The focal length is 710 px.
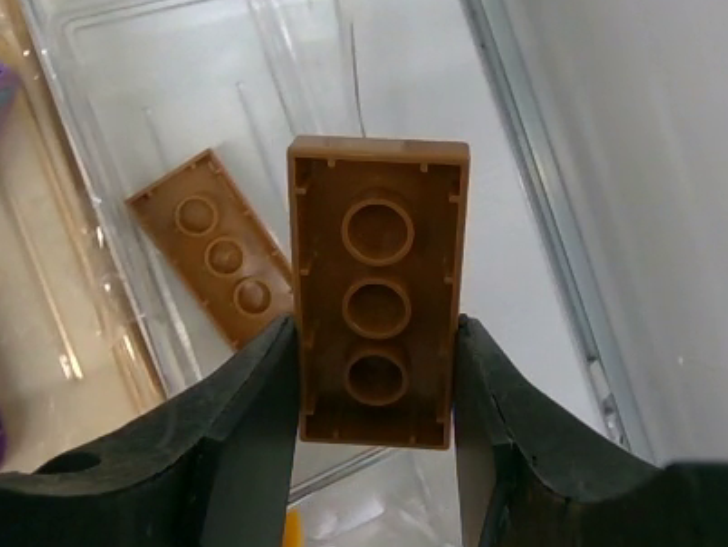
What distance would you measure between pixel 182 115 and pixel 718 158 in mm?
188

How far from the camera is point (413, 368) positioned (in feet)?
0.466

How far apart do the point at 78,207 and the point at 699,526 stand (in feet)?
0.740

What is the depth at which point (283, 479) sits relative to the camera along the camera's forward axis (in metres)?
0.126

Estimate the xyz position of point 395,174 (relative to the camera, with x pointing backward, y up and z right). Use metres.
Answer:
(-0.123, 0.017, 0.006)

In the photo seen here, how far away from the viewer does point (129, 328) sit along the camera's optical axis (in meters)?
0.235

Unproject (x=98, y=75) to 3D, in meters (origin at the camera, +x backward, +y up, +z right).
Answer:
(-0.230, 0.064, -0.085)

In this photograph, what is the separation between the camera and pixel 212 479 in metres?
0.081

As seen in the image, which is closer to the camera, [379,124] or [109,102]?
[109,102]

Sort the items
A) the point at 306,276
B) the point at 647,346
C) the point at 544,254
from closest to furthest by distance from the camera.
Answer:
1. the point at 306,276
2. the point at 544,254
3. the point at 647,346

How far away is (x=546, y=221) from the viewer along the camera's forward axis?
30.8 cm

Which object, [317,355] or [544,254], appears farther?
[544,254]

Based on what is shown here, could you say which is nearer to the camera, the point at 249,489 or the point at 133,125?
the point at 249,489

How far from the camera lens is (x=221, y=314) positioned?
0.235 m

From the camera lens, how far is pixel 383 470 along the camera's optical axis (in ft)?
0.869

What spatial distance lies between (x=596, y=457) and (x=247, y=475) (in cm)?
4.7

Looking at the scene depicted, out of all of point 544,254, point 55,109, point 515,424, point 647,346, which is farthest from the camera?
point 647,346

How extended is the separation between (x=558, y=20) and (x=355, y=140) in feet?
0.683

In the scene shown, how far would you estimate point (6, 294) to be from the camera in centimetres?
22.4

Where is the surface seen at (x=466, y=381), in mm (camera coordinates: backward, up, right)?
(-113, -17, 16)

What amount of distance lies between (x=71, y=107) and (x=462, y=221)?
158mm

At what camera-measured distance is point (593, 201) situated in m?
0.309

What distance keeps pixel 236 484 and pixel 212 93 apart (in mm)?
178
